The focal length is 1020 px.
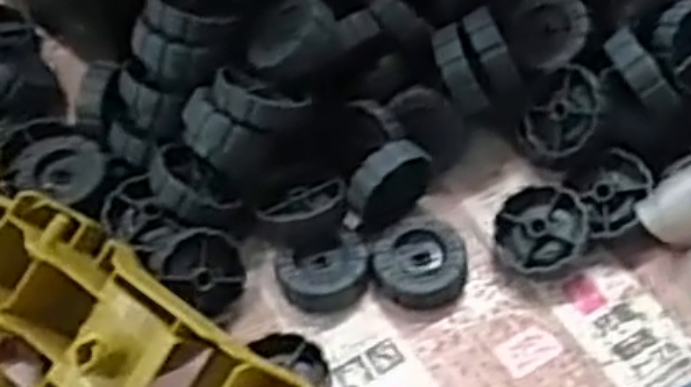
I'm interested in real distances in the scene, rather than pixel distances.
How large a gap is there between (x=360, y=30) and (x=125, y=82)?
10.3 centimetres

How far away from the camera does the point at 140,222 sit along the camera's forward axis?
0.42 m

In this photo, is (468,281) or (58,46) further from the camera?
(58,46)

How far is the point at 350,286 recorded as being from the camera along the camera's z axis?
0.42 metres

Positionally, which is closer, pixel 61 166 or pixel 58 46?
pixel 61 166

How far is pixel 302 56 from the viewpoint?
0.41 meters

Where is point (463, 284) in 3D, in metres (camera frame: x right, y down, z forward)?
(0.050, 0.038, 0.425)

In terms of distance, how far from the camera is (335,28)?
425 mm

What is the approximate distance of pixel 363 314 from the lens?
1.371 ft

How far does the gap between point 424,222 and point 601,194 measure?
0.247 ft

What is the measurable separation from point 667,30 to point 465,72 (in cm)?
8.6

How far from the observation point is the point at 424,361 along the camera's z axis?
0.41 meters

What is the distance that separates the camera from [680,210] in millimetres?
336

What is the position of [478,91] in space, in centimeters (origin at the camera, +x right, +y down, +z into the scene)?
(5.6, -4.3, 42.9)

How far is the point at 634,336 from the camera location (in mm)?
405

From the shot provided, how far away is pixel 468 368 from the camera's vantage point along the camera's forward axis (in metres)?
0.40

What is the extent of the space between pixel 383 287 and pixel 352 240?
0.080ft

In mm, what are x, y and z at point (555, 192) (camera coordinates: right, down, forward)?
(88, 0, 422)

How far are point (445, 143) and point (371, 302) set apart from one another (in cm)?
7.7

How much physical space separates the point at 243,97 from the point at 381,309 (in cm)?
10.3
